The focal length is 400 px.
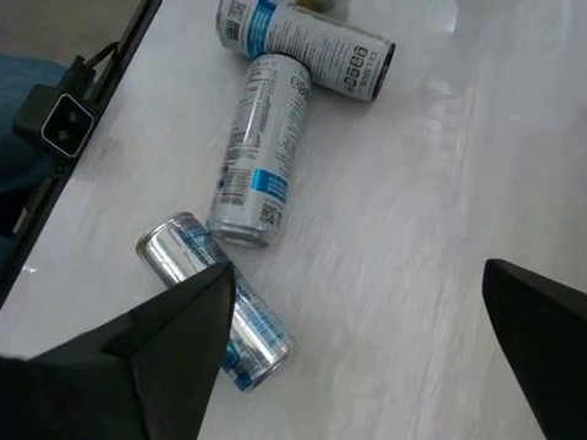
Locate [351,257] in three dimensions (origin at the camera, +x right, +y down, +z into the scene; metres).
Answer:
(0.050, 0.032, 0.340)

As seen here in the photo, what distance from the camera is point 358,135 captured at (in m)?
0.371

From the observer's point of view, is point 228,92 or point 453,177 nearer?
point 453,177

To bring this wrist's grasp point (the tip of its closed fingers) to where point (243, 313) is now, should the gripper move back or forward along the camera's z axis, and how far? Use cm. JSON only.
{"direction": "forward", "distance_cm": 17.8}

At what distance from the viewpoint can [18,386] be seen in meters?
0.041

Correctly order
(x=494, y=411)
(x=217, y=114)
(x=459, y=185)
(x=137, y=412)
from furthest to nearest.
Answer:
(x=217, y=114) → (x=459, y=185) → (x=494, y=411) → (x=137, y=412)

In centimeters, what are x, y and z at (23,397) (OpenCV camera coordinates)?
(-2.7, 1.8, 4.2)

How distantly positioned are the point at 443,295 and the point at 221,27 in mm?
311

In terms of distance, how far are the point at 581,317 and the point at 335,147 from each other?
0.312m

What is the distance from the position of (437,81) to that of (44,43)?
127.8 cm

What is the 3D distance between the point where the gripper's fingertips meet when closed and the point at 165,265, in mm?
223

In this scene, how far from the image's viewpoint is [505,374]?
308 millimetres

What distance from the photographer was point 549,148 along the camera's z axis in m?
0.359

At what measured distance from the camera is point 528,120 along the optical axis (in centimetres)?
36.8

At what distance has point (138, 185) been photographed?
0.366 m

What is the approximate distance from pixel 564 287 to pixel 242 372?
239 mm

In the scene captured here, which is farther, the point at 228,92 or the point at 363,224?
the point at 228,92

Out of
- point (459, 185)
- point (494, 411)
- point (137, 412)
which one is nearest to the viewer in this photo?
point (137, 412)

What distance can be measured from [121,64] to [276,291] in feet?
0.896

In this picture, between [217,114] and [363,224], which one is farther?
[217,114]

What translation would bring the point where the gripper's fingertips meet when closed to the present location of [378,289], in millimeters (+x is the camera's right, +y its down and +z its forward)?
(55, 40, 223)

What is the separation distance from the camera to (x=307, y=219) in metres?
0.351

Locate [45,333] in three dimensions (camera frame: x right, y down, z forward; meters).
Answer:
(-0.201, 0.092, 0.333)

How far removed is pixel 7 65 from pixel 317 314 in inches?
19.29

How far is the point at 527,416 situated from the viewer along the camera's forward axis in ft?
0.980

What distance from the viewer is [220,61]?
40.0cm

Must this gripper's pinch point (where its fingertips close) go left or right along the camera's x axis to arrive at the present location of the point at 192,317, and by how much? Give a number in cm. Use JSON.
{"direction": "left", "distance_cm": 3.7}
